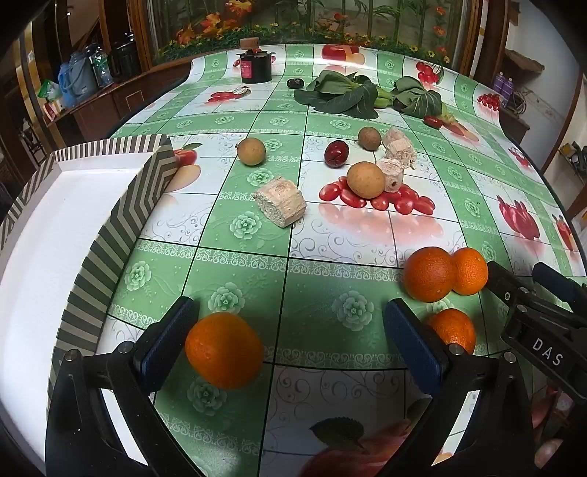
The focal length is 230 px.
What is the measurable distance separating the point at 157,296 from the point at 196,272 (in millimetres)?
30

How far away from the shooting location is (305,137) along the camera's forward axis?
211 millimetres

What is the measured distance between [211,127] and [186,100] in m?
0.16

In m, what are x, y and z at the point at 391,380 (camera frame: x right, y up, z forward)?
(0.051, -0.071, 0.090)

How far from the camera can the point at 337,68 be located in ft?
1.20

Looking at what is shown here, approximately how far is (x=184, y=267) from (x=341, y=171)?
0.14 meters

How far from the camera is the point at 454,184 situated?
0.585ft

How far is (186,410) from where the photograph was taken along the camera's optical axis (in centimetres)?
7.9

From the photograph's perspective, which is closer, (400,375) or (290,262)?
(400,375)

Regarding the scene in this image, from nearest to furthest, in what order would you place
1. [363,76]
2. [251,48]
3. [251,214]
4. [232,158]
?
[251,214] → [232,158] → [363,76] → [251,48]

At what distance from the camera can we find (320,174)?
0.578 ft

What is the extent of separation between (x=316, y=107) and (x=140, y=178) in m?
0.23

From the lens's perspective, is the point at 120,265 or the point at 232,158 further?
the point at 232,158

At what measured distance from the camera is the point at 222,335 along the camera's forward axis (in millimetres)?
78

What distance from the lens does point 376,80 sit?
357 mm

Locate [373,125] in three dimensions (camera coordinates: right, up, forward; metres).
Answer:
(0.099, 0.137, 0.234)

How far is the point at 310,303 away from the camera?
11.7 cm
